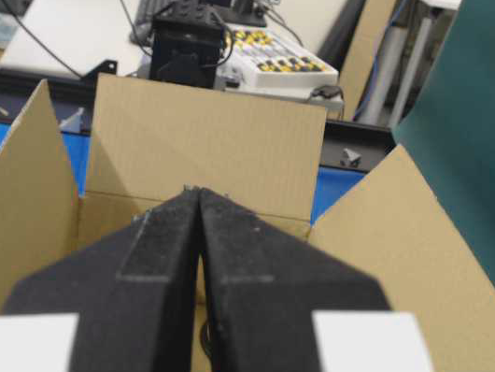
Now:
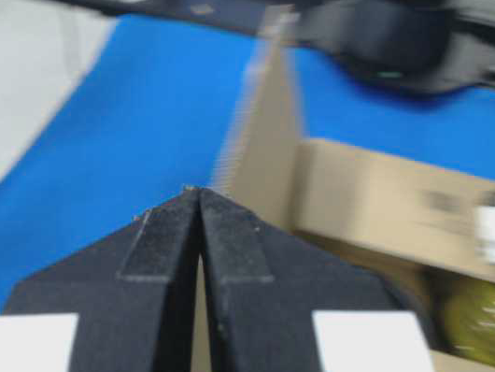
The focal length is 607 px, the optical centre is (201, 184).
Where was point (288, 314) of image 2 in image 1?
on the gripper
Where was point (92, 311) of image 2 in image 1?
on the gripper
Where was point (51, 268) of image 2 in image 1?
on the gripper
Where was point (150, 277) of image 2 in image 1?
on the gripper
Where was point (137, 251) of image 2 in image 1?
on the gripper
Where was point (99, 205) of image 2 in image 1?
out of view
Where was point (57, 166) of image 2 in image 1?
out of view
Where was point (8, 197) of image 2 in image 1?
out of view
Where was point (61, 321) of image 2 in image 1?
on the gripper
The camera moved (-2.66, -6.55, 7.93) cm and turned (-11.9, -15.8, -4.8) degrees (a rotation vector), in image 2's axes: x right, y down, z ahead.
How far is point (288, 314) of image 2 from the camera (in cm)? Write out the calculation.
Match in image 1: it moves with the camera, so can't triangulate
Depth by eye ~ 8.5 cm
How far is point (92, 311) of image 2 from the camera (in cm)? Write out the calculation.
Match in image 1: it moves with the camera, so can't triangulate
Depth by eye ~ 8.7 cm
